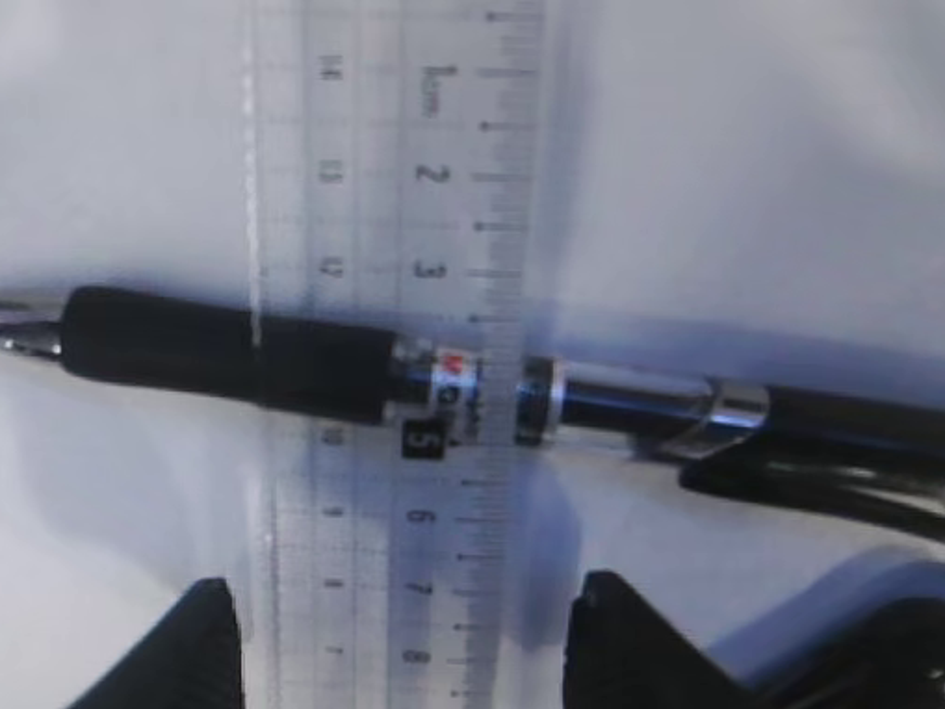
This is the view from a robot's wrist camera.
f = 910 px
How far is the black pen at (368,364) from my fingertips?
1.3 in
